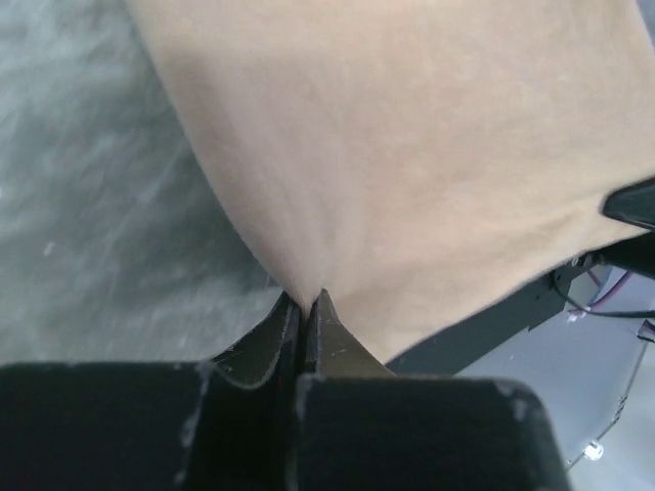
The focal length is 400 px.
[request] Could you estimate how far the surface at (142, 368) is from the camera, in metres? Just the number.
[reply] 0.034
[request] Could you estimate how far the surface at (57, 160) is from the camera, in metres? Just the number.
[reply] 0.142
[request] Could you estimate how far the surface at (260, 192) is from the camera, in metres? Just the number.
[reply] 0.169
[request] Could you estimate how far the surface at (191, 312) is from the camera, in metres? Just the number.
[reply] 0.193
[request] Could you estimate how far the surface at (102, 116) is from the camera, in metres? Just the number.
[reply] 0.146
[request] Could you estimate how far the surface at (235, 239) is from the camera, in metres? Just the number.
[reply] 0.193
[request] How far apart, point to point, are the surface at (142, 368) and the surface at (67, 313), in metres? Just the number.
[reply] 0.157
